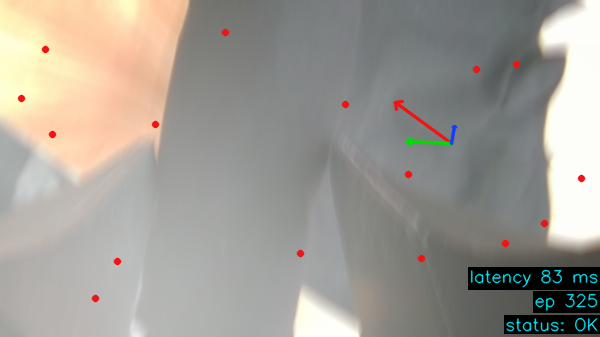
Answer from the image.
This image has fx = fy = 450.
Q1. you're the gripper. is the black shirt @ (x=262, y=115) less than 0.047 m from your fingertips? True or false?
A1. true

